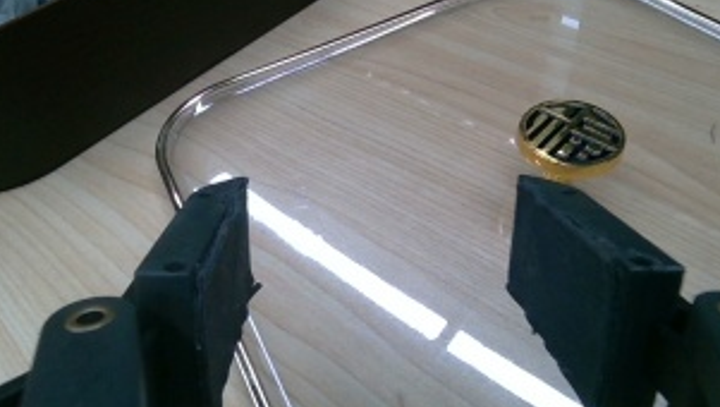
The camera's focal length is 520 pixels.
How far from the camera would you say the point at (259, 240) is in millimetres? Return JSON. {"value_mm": 187}
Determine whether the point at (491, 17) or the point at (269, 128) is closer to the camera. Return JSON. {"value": "point at (269, 128)"}
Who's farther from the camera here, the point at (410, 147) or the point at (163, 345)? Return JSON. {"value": "point at (410, 147)"}
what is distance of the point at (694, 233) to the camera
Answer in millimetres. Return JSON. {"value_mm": 177}
